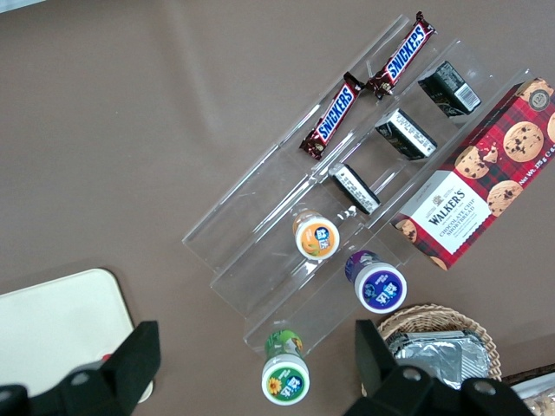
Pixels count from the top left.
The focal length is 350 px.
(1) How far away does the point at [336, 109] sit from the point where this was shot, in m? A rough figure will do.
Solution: approx. 0.51 m
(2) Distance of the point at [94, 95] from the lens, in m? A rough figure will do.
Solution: approx. 0.55 m
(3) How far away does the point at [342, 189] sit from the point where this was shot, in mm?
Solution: approx. 449 mm
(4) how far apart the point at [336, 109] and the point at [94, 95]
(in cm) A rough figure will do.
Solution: approx. 38 cm
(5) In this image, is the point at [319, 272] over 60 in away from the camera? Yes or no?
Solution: no
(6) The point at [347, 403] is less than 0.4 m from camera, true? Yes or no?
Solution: no
